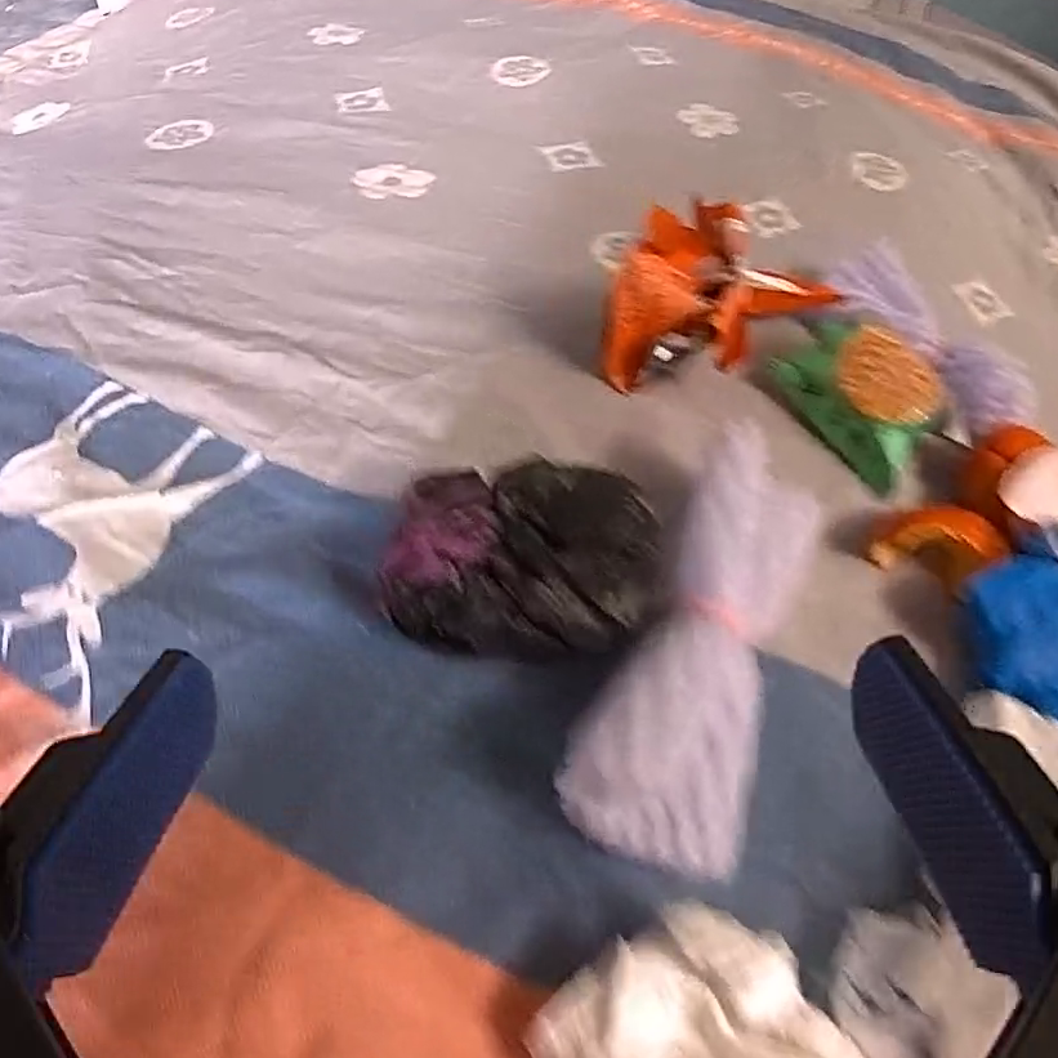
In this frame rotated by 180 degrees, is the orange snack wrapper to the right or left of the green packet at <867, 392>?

right

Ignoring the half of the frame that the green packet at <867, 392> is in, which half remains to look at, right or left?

left

